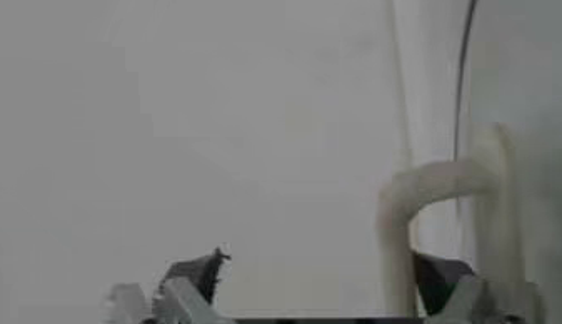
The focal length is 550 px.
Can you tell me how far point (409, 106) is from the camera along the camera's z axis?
470 mm

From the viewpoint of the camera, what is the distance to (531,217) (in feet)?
0.771

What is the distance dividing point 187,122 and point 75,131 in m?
0.103

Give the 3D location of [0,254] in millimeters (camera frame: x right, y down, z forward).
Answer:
(-255, 84, 505)

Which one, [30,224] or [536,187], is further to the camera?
[30,224]

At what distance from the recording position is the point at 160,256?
506 millimetres

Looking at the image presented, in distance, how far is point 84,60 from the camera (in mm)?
508

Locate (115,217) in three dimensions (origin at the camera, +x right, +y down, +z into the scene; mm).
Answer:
(-151, 50, 506)

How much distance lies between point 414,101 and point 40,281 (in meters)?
0.368

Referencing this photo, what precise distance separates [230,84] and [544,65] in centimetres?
33.9

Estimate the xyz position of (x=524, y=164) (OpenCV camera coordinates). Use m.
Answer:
(0.105, 0.001, 0.235)

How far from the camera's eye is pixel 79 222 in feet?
1.659

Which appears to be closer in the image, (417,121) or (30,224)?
(417,121)

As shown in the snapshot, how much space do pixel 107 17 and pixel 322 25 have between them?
0.201 metres

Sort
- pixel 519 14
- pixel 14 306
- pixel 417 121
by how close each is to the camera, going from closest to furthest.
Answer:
1. pixel 519 14
2. pixel 417 121
3. pixel 14 306

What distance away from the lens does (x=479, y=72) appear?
278 mm

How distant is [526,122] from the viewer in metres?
0.228

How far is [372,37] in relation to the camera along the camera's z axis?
0.506 metres

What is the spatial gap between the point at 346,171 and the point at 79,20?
28.5 centimetres

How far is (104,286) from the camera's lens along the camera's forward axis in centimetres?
50.5

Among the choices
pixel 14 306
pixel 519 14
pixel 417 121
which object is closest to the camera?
pixel 519 14

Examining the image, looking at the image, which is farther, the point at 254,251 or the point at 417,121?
the point at 254,251

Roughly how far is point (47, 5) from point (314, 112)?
269 mm
